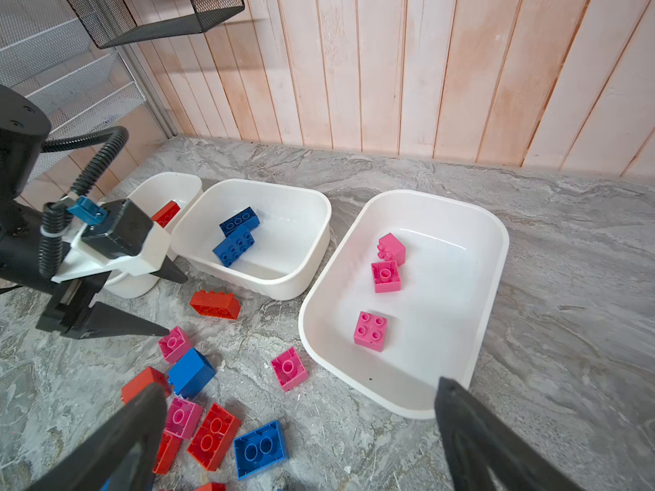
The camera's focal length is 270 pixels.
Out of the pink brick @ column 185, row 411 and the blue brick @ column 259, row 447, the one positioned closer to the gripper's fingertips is the blue brick.
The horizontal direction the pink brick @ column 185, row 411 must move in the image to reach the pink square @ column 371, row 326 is right.
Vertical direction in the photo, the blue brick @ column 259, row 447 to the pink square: up.
